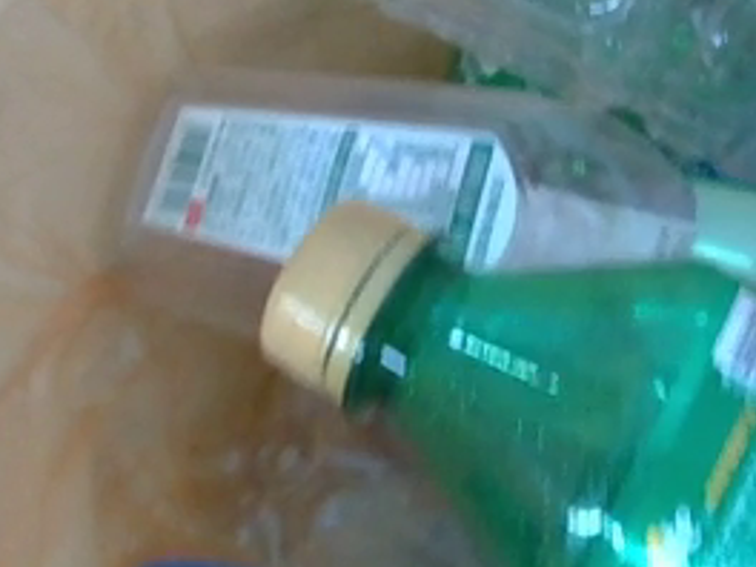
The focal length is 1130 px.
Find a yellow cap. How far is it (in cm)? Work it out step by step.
Position in the image: (345, 270)
Endpoints: (289, 373), (379, 211)
Apparent span = sqrt((379 - 289)**2 + (373 - 211)**2) = 185 px
Real span ~ 2.9 cm
Depth = focal length * real span / apparent span = 1130 * 2.9 / 185 = 17.7 cm
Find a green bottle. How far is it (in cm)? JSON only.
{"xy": [751, 516], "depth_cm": 13.9}
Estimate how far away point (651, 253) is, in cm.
20.0
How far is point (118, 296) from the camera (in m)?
0.23
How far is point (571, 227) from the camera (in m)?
0.20
